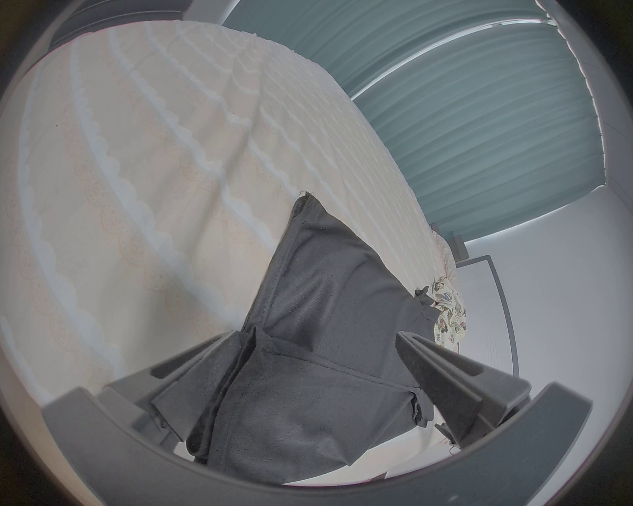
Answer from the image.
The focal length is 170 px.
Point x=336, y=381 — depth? 160 mm
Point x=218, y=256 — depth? 124 mm
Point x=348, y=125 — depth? 517 mm
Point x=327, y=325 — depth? 177 mm
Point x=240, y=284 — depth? 131 mm
